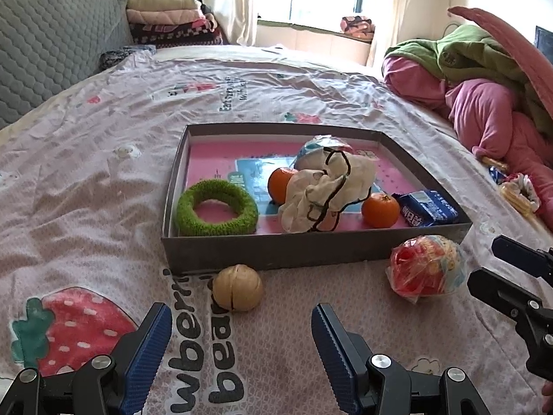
Operator: Would the blue snack pack appear on the right or left if this photo were shown unmirrored?
(A) left (B) right
Robot: (B)
Operator: If you guide a person facing the camera toward the blue snack pack by clock directions, with 12 straight ahead, is it closer to 9 o'clock or 3 o'clock?
(A) 9 o'clock (B) 3 o'clock
Robot: (A)
Operator: Suppose a caption reads 'the cloth pouch appears on the right side of the walnut'. Is the caption in error?
(A) yes (B) no
Robot: (B)
Operator: Swiping on a touchscreen showing this image from the walnut straight over to the cloth pouch, would the swipe go right or left?
(A) right (B) left
Robot: (A)
